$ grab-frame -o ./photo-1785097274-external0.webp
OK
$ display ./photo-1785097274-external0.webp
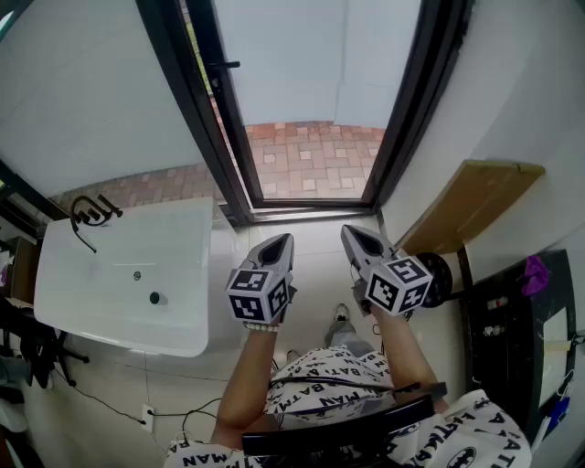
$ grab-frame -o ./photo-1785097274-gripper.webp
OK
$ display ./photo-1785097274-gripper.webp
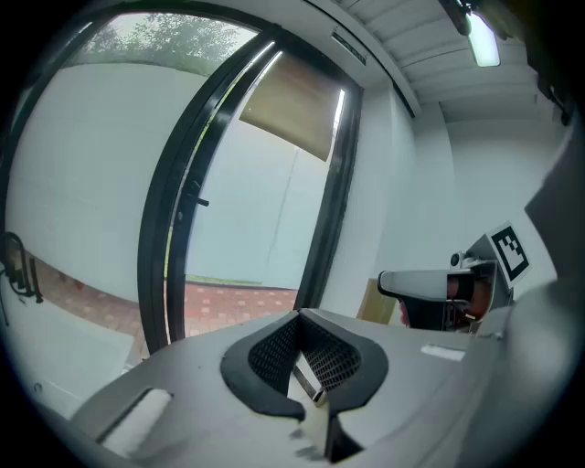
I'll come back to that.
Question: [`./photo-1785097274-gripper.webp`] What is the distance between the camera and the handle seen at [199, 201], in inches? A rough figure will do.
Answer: approximately 21 inches

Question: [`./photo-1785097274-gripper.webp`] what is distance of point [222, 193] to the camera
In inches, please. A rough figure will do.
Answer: approximately 23 inches

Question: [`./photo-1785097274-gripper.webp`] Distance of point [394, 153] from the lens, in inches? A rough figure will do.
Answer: approximately 27 inches

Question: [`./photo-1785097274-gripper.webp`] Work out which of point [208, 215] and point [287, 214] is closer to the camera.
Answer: point [208, 215]

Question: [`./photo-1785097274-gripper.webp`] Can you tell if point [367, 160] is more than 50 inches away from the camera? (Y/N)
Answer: N

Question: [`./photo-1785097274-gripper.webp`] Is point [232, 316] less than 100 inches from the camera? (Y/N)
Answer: Y

